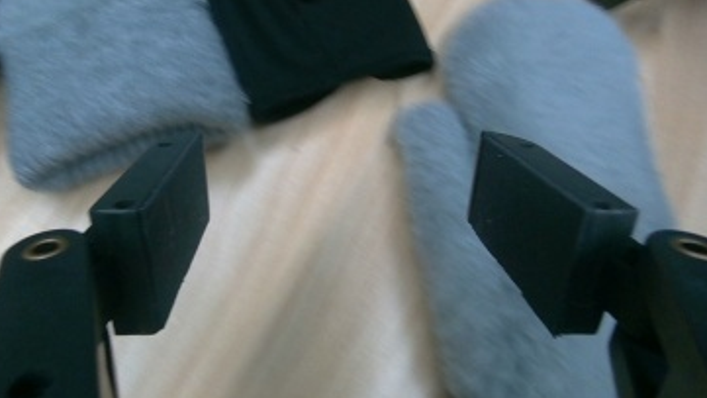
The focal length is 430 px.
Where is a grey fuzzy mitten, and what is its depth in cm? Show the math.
Pixel: (108, 46)
Edges: (3, 65), (213, 29)
Size in the image = √((213 - 3)² + (65 - 29)²) = 213 px
True size ≈ 7.9 cm
Depth = focal length × true size / size in the image = 430 × 7.9 / 213 = 15.9 cm
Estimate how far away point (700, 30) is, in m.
0.227
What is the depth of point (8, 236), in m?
0.155
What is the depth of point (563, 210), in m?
0.075
